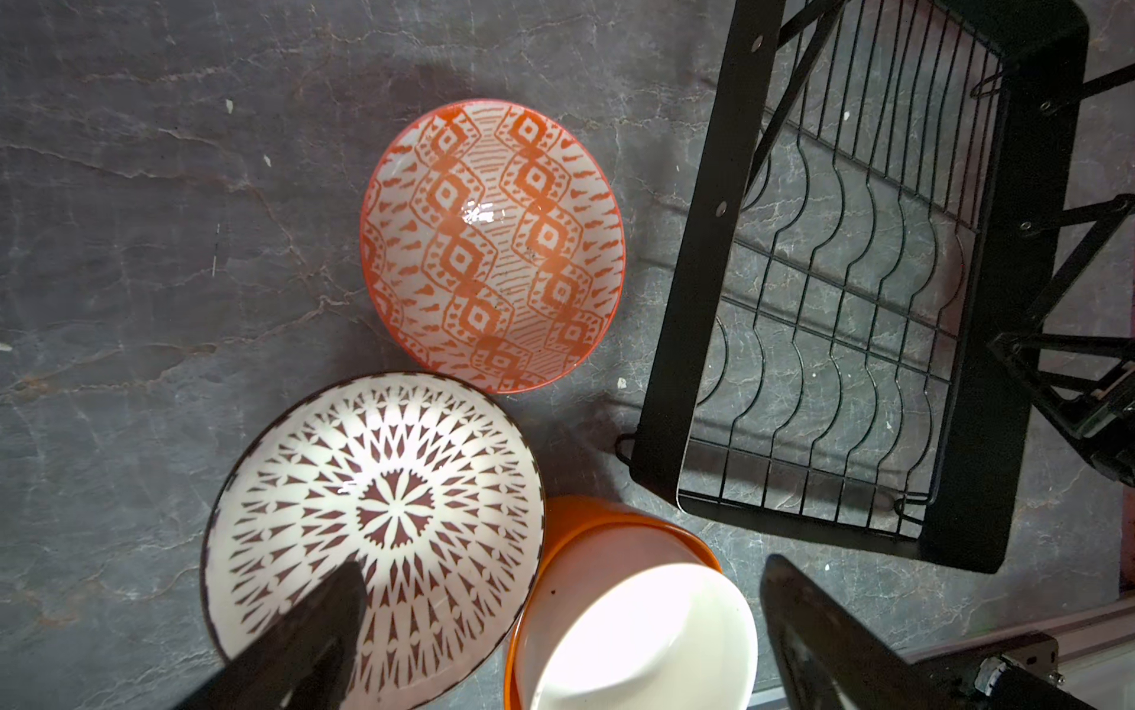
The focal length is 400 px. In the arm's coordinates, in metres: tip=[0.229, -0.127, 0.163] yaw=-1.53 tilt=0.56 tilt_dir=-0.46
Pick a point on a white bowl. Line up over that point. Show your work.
White bowl: pixel (640, 629)
Going straight down, the gripper lands at: (500, 476)
Offset right in the picture: about 0.067 m
Offset up in the picture: about -0.072 m
Picture right, in the arm's axes = (cos(yaw), sin(yaw)) = (cos(-1.53), sin(-1.53)) = (0.041, -0.999)
Picture up, in the arm's axes = (-sin(yaw), cos(yaw)) = (0.999, 0.041)
Move = offset right * picture right + offset up * picture up = 0.067 * (0.041, -0.999) + (-0.072) * (0.999, 0.041) = (-0.069, -0.070) m
New position = tip + move = (0.229, -0.127) + (-0.069, -0.070) = (0.160, -0.197) m
Length of the move = sqrt((-0.069)^2 + (-0.070)^2) = 0.098 m
Lined up to begin with (within 0.02 m)? 0.098 >= 0.02, so no
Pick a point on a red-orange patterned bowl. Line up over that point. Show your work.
Red-orange patterned bowl: pixel (490, 225)
Going straight down, the gripper lands at: (500, 476)
Offset right in the picture: about 0.001 m
Offset up in the picture: about 0.117 m
Picture right, in the arm's axes = (cos(yaw), sin(yaw)) = (cos(-1.53), sin(-1.53)) = (0.041, -0.999)
Picture up, in the arm's axes = (-sin(yaw), cos(yaw)) = (0.999, 0.041)
Move = offset right * picture right + offset up * picture up = 0.001 * (0.041, -0.999) + 0.117 * (0.999, 0.041) = (0.117, 0.004) m
New position = tip + move = (0.229, -0.127) + (0.117, 0.004) = (0.346, -0.123) m
Length of the move = sqrt(0.117^2 + 0.004^2) = 0.117 m
Lined up to begin with (within 0.02 m)? 0.117 >= 0.02, so no
